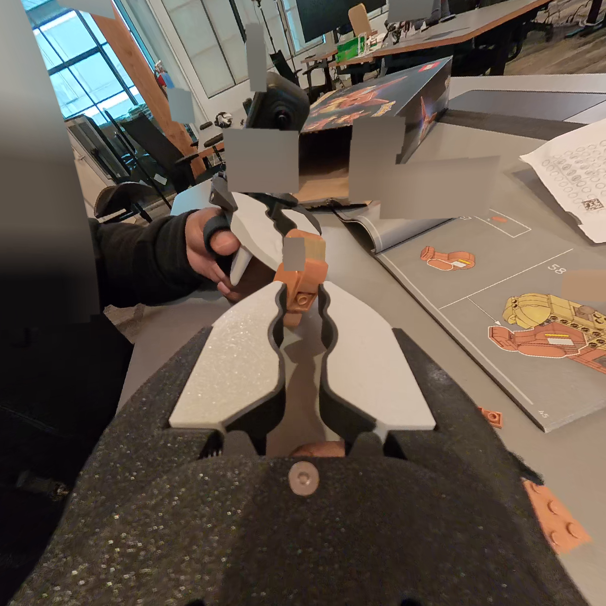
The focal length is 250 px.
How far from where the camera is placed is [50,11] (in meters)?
3.310

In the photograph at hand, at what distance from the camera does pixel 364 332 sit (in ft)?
0.305

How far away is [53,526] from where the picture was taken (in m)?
0.168

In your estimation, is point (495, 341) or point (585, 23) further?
point (585, 23)

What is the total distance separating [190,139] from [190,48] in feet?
13.070

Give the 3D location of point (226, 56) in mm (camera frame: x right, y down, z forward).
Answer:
(-1496, -4841, 4990)

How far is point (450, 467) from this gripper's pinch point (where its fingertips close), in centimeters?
10.5

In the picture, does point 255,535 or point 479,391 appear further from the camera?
point 479,391

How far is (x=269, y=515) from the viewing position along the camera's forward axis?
45 mm

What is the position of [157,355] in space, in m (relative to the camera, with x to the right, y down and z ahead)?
(-0.163, 0.059, 0.284)

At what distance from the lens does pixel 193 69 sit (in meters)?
4.918

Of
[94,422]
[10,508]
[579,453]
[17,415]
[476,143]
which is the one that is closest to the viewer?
[579,453]

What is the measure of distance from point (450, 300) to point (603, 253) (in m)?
0.115

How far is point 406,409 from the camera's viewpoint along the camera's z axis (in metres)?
0.067

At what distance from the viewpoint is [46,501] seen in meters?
0.168

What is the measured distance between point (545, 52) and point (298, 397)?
4.867m

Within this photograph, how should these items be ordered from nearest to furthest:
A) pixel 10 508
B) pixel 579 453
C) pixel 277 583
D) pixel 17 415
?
pixel 277 583 < pixel 579 453 < pixel 10 508 < pixel 17 415

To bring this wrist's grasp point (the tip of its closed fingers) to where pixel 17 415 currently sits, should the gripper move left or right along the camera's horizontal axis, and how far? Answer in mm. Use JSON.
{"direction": "left", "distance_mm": 192}

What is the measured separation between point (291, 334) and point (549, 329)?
0.190 metres

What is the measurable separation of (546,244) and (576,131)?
0.148 metres

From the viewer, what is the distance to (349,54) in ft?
9.767

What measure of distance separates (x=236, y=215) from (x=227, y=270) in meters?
0.072

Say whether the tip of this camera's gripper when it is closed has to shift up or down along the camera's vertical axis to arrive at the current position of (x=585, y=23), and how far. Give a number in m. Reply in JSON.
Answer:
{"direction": "up", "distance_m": 3.302}

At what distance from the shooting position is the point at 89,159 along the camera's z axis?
3.052m

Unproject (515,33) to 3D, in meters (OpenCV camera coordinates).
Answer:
(1.601, -2.029, 1.913)

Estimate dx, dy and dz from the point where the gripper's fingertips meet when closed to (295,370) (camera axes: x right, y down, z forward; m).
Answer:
(-0.006, 0.066, 0.070)
